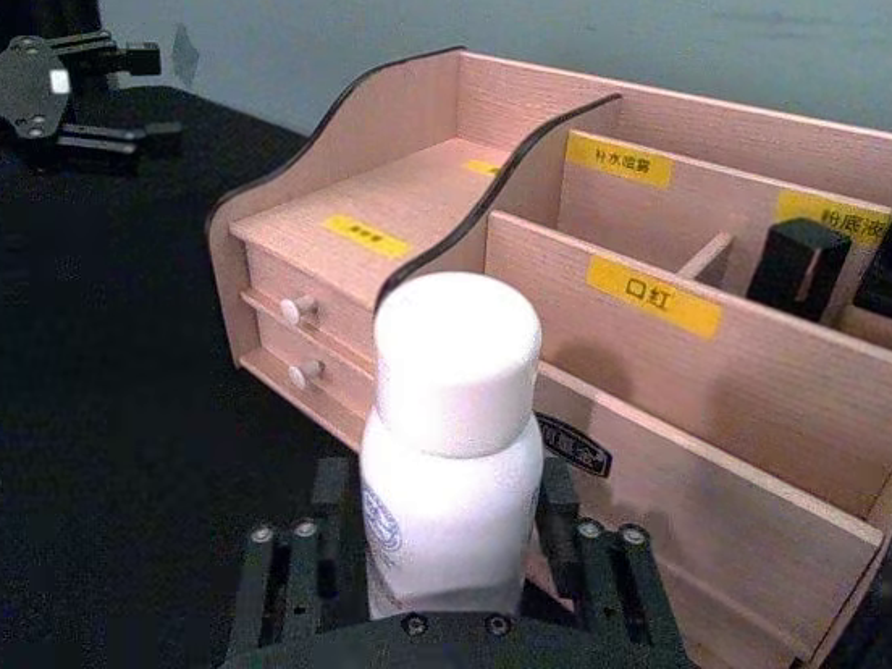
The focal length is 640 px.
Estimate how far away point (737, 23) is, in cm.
35.2
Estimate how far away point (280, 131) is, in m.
0.68
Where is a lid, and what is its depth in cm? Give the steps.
Position in the image: (458, 336)
Edge pixels: (458, 273), (458, 456)
Apparent size = 456 - 273 = 183 px
Actual size ≈ 4.0 cm
Depth = focal length × actual size / apparent size = 640 × 4.0 / 183 = 14.0 cm
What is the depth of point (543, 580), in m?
0.23
